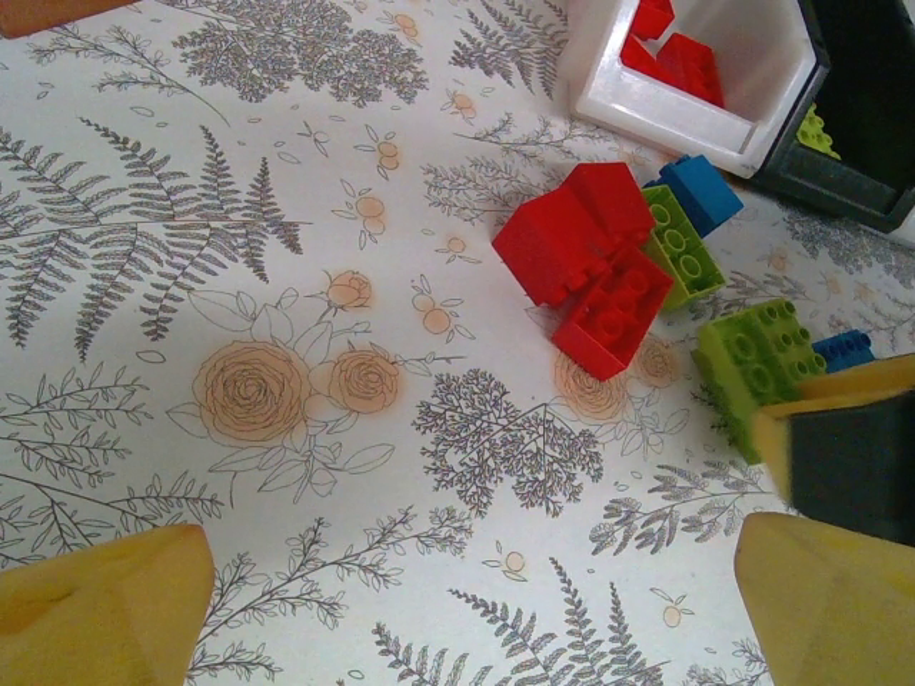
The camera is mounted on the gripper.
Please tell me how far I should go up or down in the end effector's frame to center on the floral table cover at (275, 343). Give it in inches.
down 0.8
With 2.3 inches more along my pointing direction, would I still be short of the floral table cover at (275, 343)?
Yes
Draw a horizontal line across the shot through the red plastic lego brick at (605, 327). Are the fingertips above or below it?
Below
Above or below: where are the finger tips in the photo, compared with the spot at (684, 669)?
Above
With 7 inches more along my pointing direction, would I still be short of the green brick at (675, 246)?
Yes
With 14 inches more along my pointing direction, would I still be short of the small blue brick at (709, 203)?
No
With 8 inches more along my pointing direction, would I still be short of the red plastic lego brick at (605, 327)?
No
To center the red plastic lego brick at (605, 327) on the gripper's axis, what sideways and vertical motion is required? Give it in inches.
right 2.5 and down 1.2
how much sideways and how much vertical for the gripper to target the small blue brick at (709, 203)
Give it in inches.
right 5.1 and up 0.4
